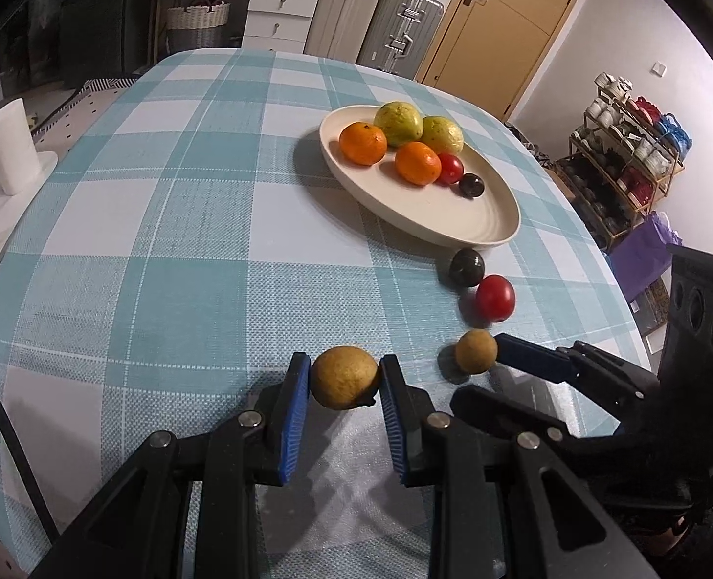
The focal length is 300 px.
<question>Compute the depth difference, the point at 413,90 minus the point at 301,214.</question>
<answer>0.262 m</answer>
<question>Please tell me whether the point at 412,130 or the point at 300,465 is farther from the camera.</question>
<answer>The point at 412,130</answer>
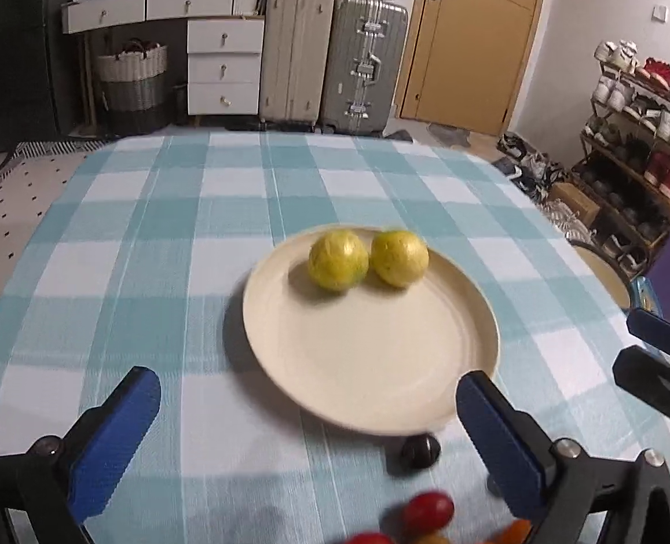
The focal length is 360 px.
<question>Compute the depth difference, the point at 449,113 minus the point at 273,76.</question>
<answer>0.819 m</answer>
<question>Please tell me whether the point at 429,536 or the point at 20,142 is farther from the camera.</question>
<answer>The point at 20,142</answer>
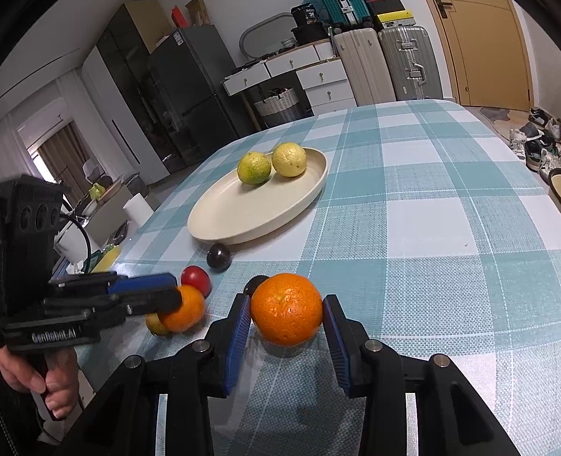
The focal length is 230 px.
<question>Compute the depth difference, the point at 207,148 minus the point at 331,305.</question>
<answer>2.112 m</answer>
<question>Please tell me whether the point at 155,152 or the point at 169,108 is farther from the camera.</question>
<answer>The point at 155,152</answer>
